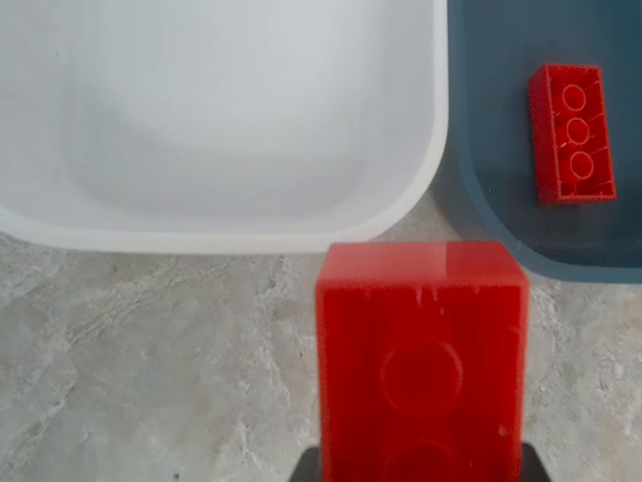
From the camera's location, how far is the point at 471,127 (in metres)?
0.24

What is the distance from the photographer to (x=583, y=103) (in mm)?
231

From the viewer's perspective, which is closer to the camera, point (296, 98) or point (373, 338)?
point (373, 338)

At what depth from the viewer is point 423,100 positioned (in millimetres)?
192

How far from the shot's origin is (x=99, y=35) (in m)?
0.23

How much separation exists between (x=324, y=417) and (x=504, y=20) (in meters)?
0.24

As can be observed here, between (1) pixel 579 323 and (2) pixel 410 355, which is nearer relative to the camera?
(2) pixel 410 355

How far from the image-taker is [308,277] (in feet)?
0.78

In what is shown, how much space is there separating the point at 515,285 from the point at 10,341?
21.0 cm

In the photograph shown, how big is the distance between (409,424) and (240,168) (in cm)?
17.3

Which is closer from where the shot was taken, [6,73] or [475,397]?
[475,397]

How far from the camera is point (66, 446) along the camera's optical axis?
0.22 metres

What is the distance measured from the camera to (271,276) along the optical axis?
0.24 metres

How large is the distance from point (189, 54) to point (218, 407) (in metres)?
0.14

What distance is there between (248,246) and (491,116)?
0.14 m

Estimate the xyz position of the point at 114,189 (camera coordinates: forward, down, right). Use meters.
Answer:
(0.229, -0.021, -0.081)

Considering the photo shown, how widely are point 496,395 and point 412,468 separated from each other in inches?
0.63

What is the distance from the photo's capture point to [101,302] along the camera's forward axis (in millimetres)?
229

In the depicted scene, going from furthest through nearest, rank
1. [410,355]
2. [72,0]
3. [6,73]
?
[72,0], [6,73], [410,355]

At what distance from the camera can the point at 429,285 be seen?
0.07 meters

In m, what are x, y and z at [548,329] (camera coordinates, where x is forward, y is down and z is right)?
(0.246, 0.041, 0.113)

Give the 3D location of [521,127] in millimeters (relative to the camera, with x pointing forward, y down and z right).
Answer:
(248, -54, 104)

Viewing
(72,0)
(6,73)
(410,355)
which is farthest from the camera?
(72,0)
